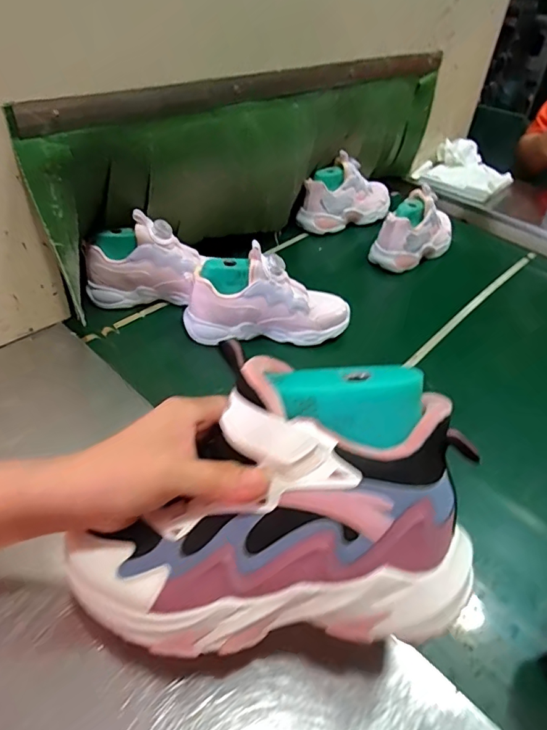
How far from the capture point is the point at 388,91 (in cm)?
82.9

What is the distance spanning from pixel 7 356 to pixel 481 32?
1.020m

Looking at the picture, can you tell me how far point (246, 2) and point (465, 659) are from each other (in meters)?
1.009

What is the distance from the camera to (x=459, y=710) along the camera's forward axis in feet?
1.030

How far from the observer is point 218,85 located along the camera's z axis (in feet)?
1.886

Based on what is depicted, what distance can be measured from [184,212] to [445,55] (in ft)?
2.099

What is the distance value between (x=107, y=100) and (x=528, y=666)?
0.636m

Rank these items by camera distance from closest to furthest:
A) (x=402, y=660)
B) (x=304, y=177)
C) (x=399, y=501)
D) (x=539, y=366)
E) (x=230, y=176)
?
(x=399, y=501) < (x=402, y=660) < (x=230, y=176) < (x=304, y=177) < (x=539, y=366)

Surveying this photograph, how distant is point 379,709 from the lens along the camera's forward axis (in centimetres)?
31.3

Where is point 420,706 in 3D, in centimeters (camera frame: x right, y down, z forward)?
(9.6, 22.3, 31.4)

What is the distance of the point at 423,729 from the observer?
305 mm

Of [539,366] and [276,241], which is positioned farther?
[539,366]

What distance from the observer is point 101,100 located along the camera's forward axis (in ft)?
1.609

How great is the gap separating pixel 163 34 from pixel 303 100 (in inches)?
13.26

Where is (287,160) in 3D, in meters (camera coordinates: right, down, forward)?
(0.021, -0.312, 0.738)

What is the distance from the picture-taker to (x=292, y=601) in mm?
279

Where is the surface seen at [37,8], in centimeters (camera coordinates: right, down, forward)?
(-22.7, -34.2, 46.3)

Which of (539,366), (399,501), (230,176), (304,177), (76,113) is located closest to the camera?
(399,501)

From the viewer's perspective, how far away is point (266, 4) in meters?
0.871

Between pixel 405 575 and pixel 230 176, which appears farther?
pixel 230 176

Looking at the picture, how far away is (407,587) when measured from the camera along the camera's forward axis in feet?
0.899

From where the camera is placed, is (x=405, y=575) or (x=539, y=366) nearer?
(x=405, y=575)

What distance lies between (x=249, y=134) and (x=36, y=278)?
1.107ft
